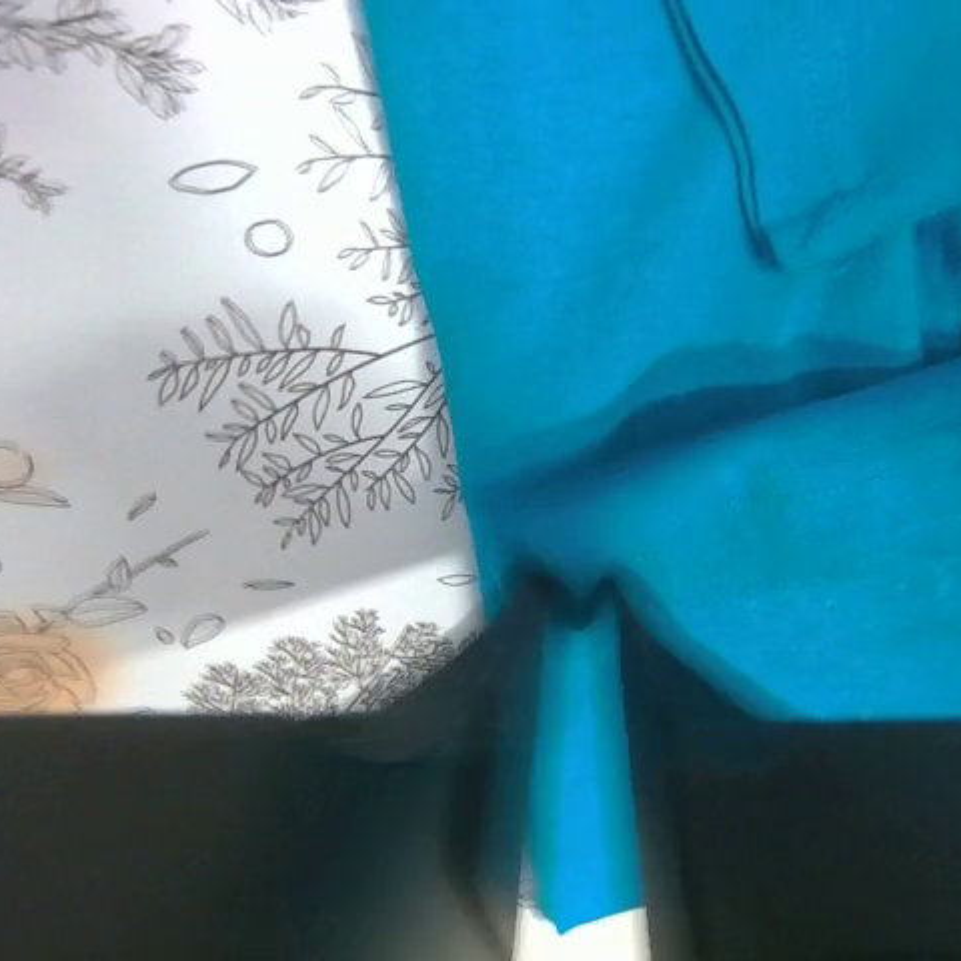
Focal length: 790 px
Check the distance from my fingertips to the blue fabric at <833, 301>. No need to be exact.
About 3 inches from the blue fabric at <833, 301>.
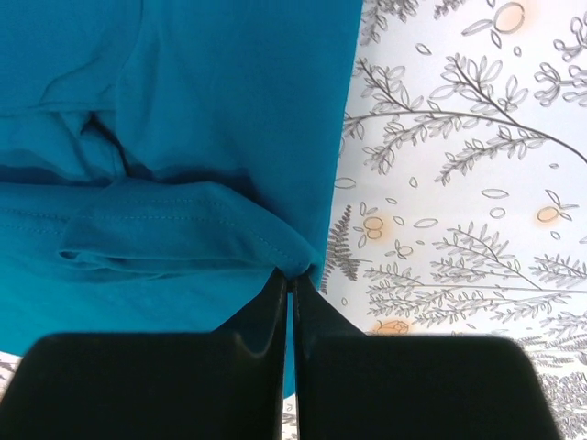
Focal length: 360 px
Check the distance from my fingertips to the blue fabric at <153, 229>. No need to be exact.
About 2 inches from the blue fabric.
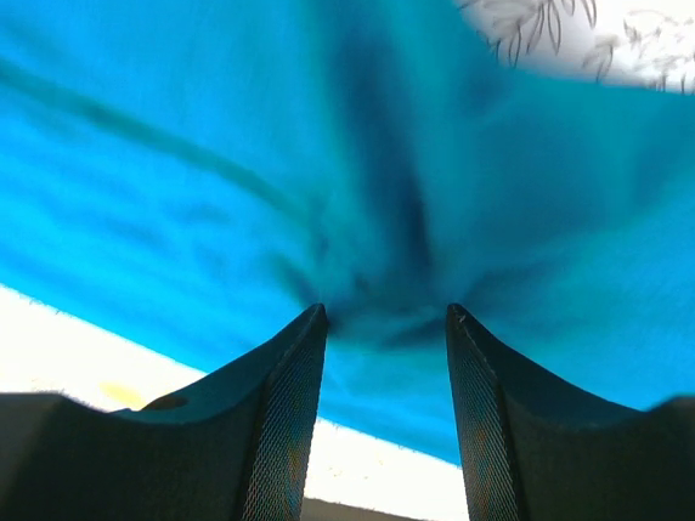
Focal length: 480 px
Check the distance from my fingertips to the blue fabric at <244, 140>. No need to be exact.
About 3 inches from the blue fabric.
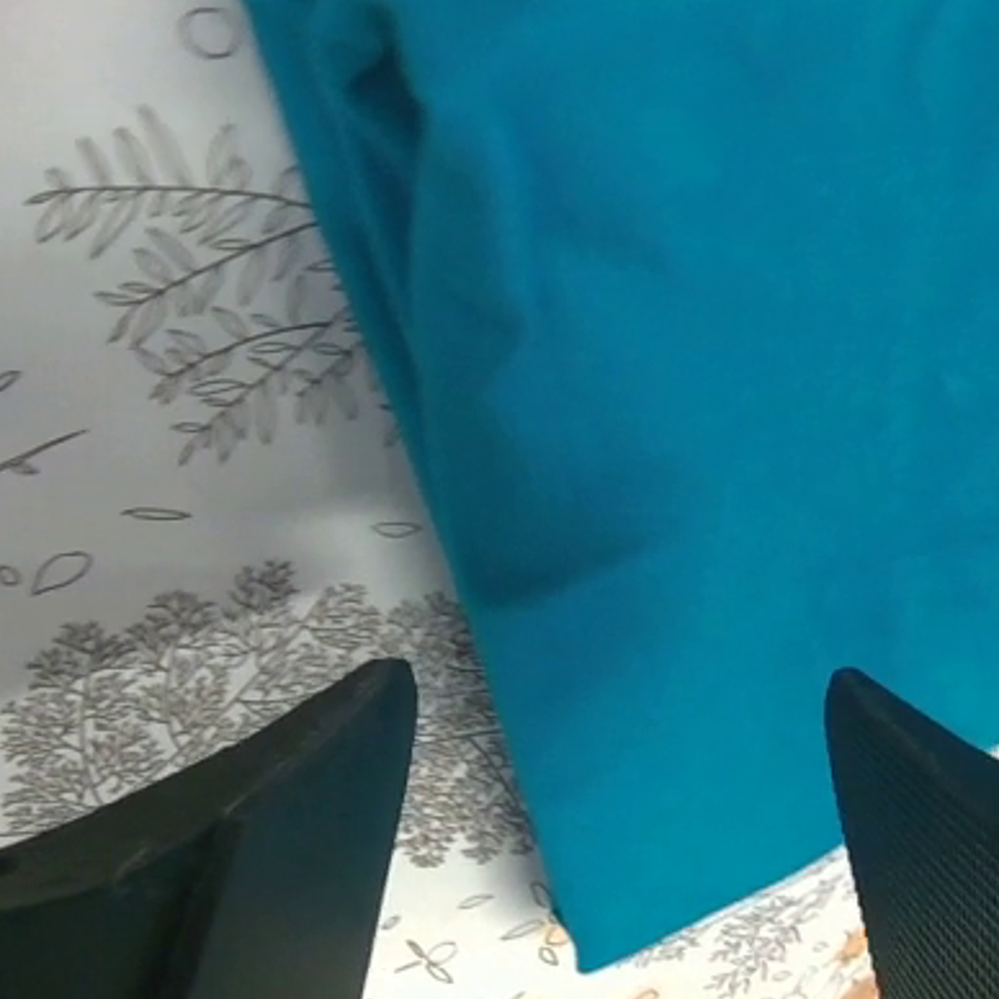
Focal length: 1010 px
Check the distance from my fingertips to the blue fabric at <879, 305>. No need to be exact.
About 3 inches from the blue fabric.
